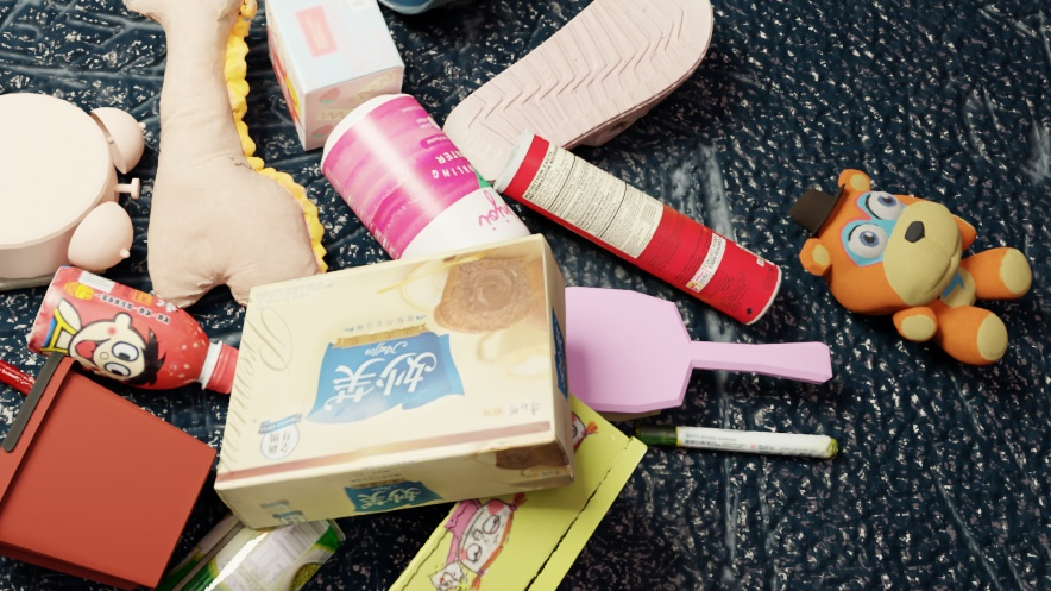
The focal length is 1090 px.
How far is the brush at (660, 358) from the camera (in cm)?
78.6
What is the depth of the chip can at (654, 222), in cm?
80.5
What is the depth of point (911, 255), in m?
0.770
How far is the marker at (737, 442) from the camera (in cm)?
78.1
